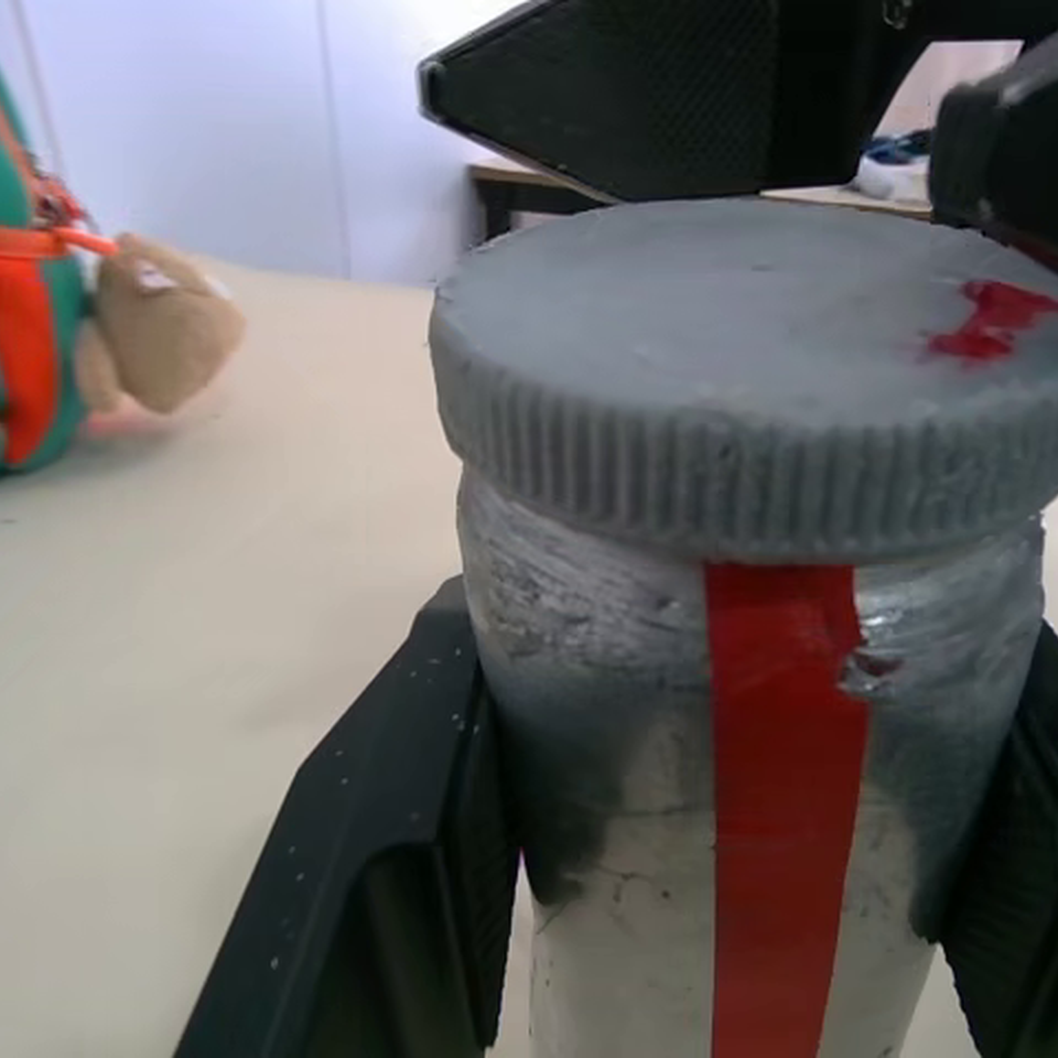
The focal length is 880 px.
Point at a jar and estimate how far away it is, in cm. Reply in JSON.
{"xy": [763, 776], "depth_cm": 5.9}
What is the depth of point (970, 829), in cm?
6.9
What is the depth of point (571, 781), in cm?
6.5
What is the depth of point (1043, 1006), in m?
0.063
